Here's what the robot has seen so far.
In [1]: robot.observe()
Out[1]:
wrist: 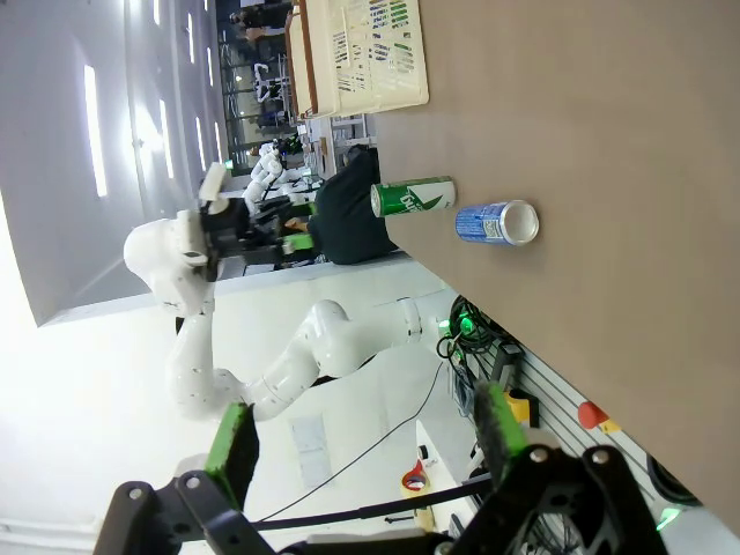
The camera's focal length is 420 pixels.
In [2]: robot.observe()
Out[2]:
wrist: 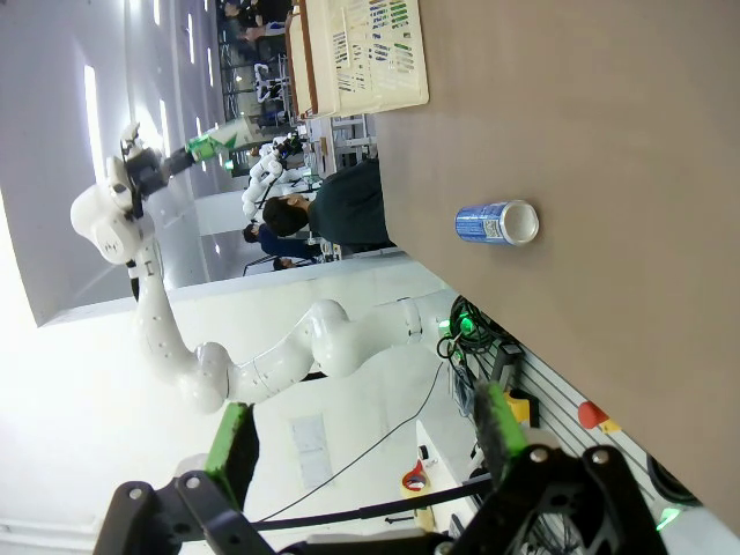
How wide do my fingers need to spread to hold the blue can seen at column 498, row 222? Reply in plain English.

About 1.9 inches across.

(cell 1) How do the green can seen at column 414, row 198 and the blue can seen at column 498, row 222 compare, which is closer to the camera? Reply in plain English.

Should be the blue can.

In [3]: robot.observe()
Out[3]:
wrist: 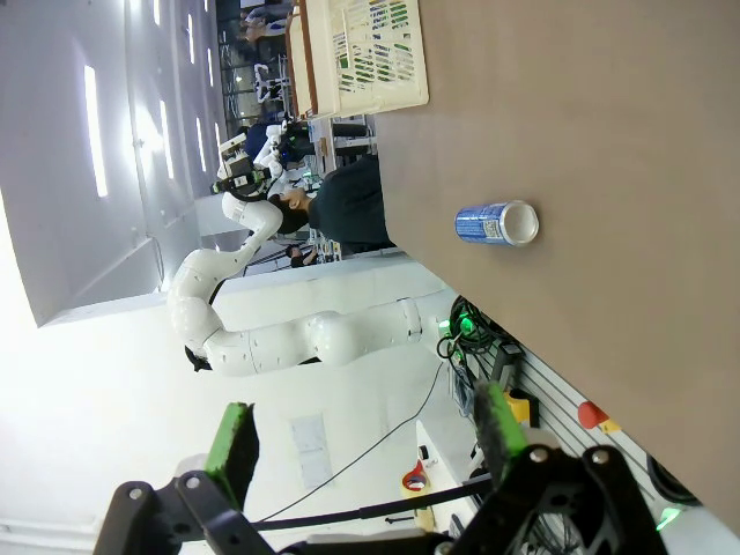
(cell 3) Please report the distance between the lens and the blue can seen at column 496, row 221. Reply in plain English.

About 17.9 inches from the camera.

